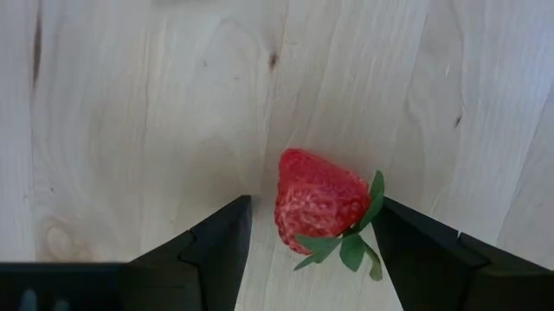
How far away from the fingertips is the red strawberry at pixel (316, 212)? I estimate 2.7 centimetres.
